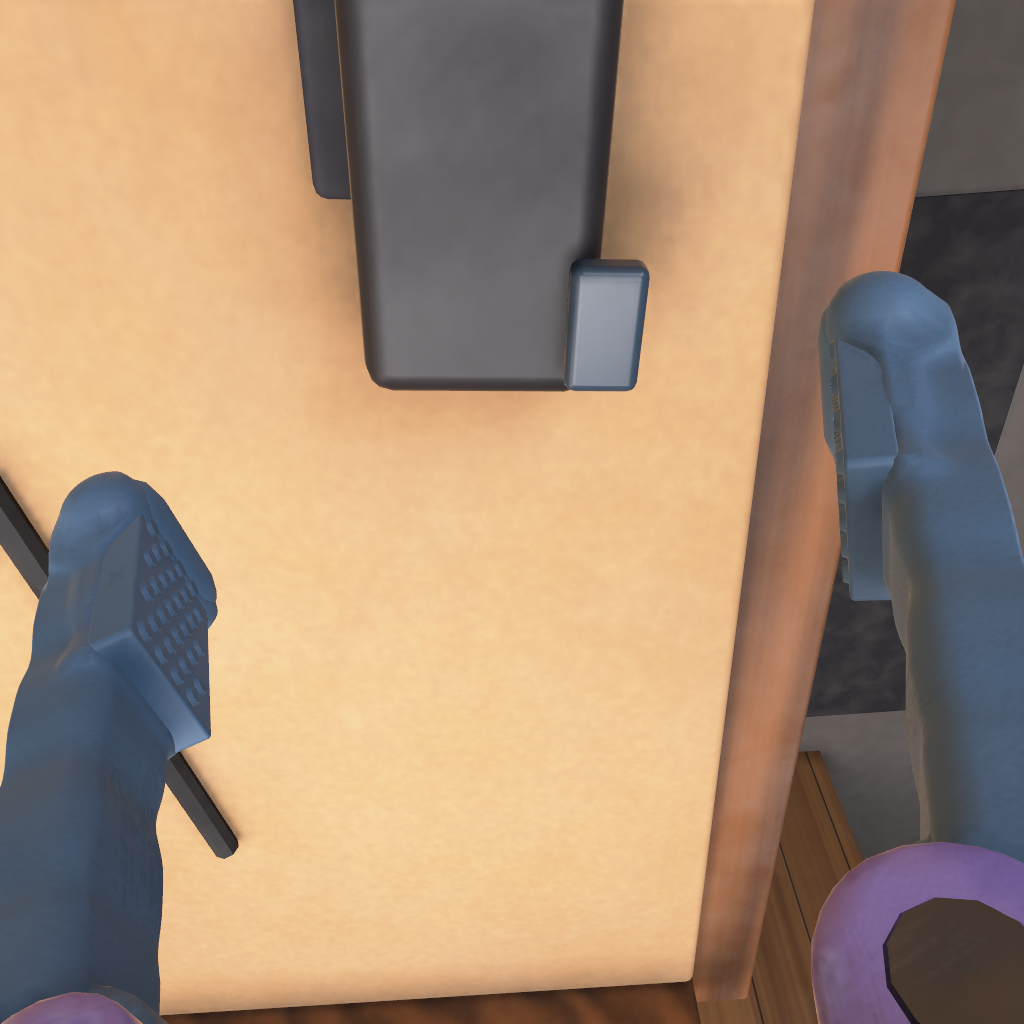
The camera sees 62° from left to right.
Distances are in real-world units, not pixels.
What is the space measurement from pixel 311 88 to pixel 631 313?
3.86 inches

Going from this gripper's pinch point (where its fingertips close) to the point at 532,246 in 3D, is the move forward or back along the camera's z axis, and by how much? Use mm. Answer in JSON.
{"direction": "forward", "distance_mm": 82}

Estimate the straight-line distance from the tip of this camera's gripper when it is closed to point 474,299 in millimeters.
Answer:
101

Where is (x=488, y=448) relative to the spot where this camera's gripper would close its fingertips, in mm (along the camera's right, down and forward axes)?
(-4, -12, 157)

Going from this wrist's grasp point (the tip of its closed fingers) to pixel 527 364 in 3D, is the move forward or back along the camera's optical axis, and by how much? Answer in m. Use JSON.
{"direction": "forward", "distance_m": 0.102}

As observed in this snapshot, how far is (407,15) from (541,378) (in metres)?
0.094

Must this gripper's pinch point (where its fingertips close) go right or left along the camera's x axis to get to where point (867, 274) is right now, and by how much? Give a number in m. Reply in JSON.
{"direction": "right", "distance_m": 0.051}

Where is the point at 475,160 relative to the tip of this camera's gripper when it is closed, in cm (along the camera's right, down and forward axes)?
(-0.5, -7.5, 6.9)

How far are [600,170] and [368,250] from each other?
61 mm

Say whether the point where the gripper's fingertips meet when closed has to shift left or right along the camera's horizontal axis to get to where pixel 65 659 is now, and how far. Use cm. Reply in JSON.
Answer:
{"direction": "left", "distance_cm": 5.0}

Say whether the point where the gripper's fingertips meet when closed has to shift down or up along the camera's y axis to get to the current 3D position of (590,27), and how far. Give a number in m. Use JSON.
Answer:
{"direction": "up", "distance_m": 0.098}

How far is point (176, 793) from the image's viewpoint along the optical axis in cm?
38.4

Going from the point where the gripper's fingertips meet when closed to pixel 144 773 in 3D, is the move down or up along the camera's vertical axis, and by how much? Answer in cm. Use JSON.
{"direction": "down", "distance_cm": 4.1}

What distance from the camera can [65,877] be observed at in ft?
0.262

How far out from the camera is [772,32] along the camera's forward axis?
0.221 metres

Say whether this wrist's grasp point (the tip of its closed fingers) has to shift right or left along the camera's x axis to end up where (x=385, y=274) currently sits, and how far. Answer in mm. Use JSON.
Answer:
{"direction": "left", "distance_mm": 29}

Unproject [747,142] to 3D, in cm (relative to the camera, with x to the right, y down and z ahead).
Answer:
(6.5, -10.2, 23.7)

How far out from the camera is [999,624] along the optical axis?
2.86 inches

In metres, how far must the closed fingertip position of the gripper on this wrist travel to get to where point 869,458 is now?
0.060

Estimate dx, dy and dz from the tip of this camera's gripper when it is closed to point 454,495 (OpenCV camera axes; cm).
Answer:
(-1.7, 0.4, 16.8)
